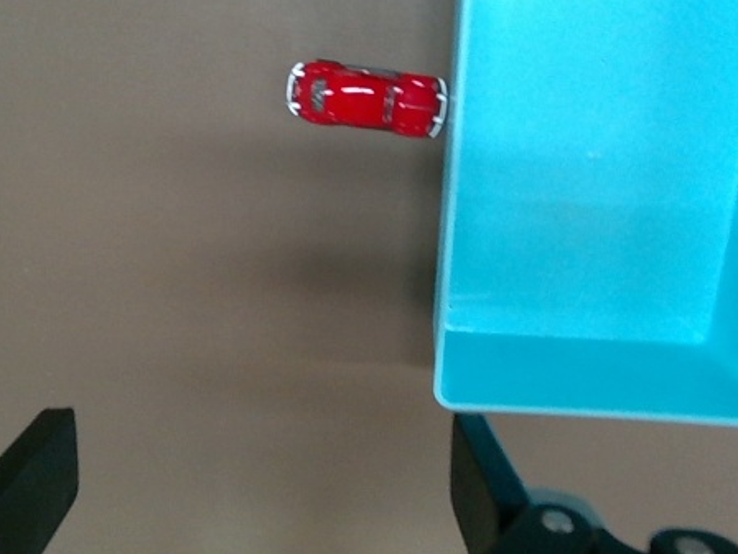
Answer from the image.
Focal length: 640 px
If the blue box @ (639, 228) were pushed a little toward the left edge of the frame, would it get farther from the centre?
No.
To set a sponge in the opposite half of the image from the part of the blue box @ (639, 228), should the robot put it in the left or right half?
Left.
